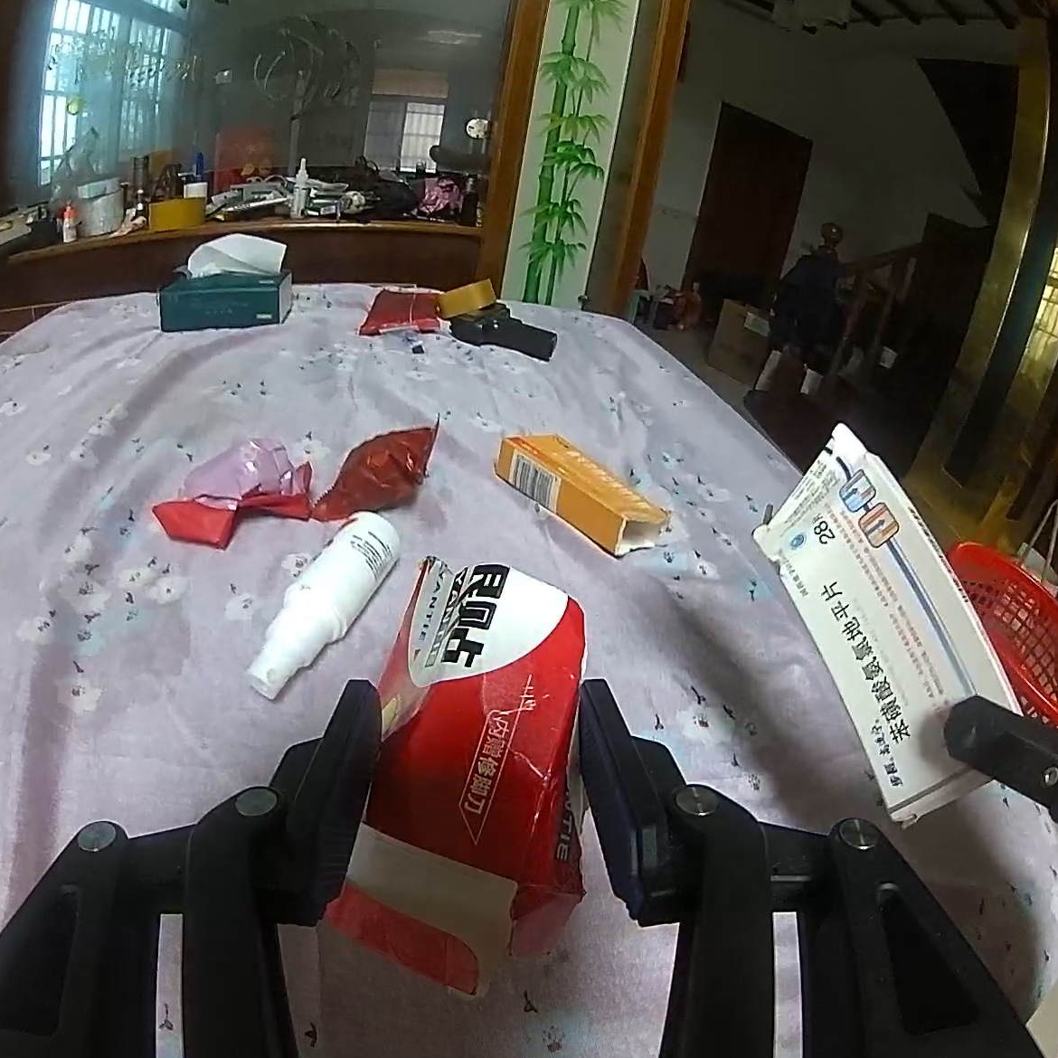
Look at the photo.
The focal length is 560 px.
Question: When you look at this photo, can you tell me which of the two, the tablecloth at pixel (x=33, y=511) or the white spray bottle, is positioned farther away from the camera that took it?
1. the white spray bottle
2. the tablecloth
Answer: 2

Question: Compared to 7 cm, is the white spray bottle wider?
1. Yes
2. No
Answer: 2

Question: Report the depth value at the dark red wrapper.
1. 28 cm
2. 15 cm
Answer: 1

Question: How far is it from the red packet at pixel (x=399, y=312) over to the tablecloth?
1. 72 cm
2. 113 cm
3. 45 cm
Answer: 3

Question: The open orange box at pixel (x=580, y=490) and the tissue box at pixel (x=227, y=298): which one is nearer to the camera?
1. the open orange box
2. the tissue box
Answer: 1

